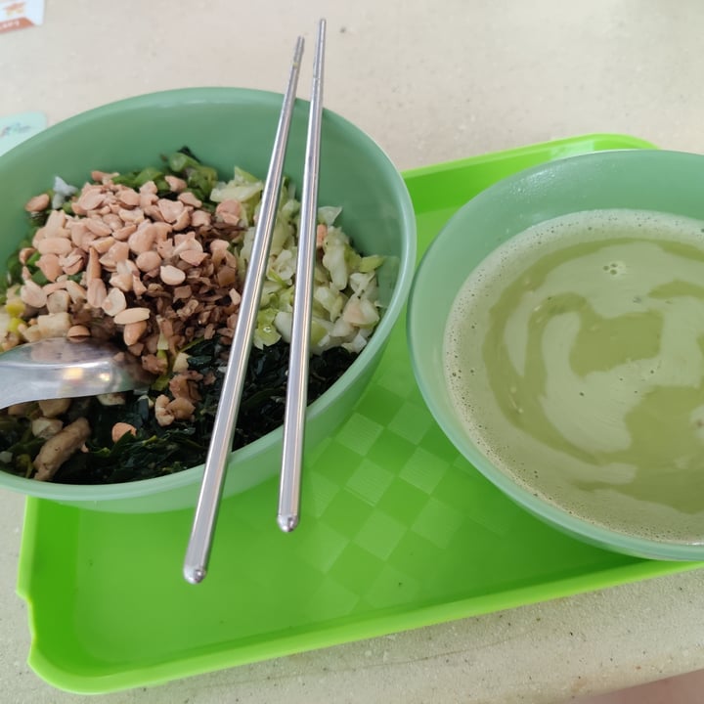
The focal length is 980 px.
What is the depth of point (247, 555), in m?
0.435
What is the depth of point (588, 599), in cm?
42.2
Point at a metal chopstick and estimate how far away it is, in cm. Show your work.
Position in the image: (238, 350)
Opposite edges: (191, 581), (300, 37)
Span in pixels = sqrt((300 - 191)**2 + (581 - 37)**2) = 555 px
True span ~ 21.5 cm
Depth = focal length * true span / span in pixels = 980 * 21.5 / 555 = 38.0 cm
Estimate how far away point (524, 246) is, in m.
0.471
